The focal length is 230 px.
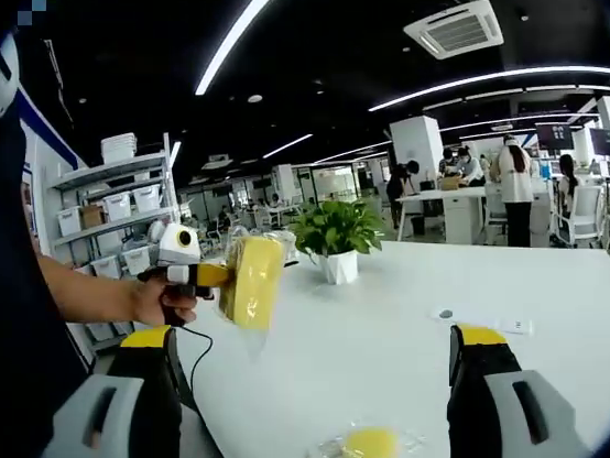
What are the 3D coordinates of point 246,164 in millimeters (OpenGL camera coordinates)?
(-1553, 1687, -5813)

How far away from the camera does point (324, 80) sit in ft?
9.84

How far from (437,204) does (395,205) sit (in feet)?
2.59

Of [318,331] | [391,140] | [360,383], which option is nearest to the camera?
[360,383]

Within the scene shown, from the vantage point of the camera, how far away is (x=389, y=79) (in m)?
2.96

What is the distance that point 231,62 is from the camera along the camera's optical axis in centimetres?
221.3

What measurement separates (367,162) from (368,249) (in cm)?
530.3

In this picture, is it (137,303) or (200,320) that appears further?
(200,320)

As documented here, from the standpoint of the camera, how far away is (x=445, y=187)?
323.2cm

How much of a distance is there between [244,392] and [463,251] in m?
1.04

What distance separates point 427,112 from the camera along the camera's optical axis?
431.4 centimetres

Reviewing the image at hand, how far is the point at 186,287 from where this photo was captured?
28.4 cm

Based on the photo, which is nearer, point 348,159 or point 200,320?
point 200,320

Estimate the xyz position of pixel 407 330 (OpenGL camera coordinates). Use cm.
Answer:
(25.8, -25.9, -50.6)

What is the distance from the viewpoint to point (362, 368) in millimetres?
420

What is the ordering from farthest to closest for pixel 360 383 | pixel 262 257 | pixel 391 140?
1. pixel 391 140
2. pixel 360 383
3. pixel 262 257

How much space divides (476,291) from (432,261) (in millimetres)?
334

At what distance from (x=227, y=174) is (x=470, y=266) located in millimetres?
5801

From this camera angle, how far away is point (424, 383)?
324 millimetres

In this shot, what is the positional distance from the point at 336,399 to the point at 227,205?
580.6 cm

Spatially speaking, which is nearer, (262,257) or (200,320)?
(262,257)

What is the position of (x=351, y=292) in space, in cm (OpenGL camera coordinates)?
(16.7, -22.8, -80.2)

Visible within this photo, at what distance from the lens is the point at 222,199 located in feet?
18.52
